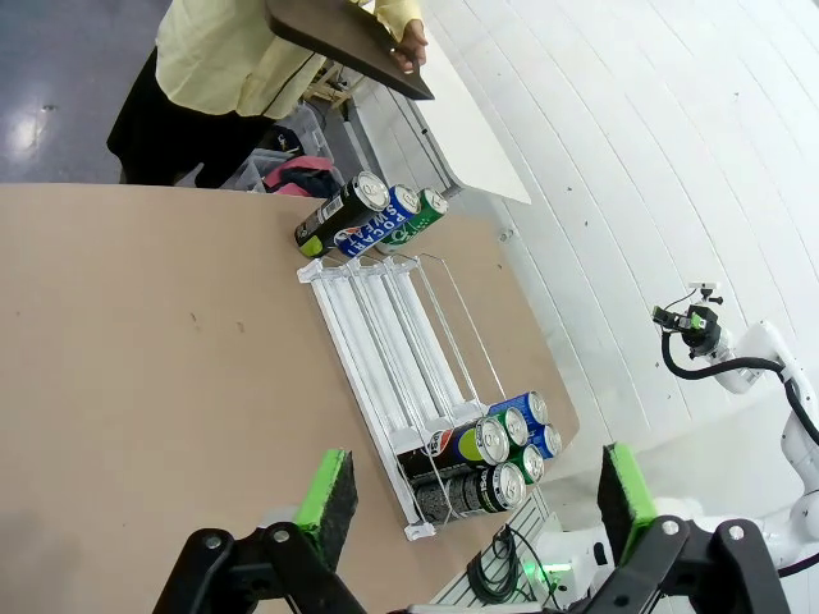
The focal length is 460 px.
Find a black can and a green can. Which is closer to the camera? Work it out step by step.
Black can: pixel (465, 448), depth: about 50.4 cm
Green can: pixel (433, 204), depth: about 67.6 cm
Depths: 50.4 < 67.6
Closer to the camera: black can
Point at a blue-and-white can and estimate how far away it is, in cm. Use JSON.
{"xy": [530, 403], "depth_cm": 62.2}
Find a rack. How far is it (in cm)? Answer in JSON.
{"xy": [411, 397], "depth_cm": 65.1}
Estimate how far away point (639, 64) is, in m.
1.63
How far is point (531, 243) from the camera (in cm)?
205.7
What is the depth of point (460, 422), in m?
0.68
